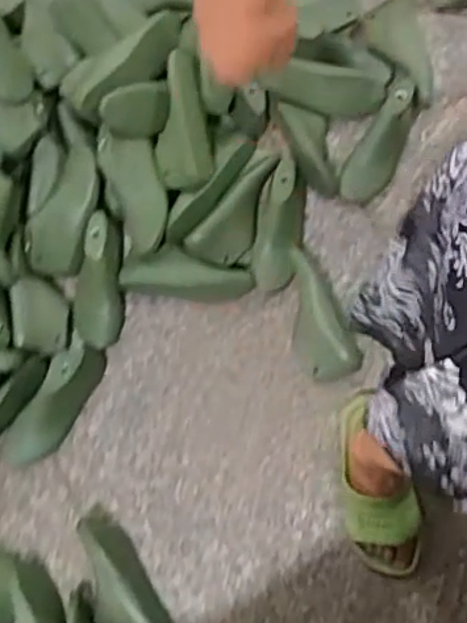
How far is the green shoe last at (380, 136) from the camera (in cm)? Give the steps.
Endpoints: (414, 83), (341, 199)
True span ≈ 20.5 cm
Span in the image = √((414 - 341)² + (199 - 83)²) = 137 px
Focal length ≈ 750 px
Depth = focal length · true span / span in the image = 750 · 20.5 / 137 = 112.2 cm
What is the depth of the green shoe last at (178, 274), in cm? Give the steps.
Endpoints: (123, 266), (254, 286)
True span ≈ 19.5 cm
Span in the image = √((254 - 123)² + (286 - 266)²) = 133 px
Depth = focal length · true span / span in the image = 750 · 19.5 / 133 = 110.0 cm
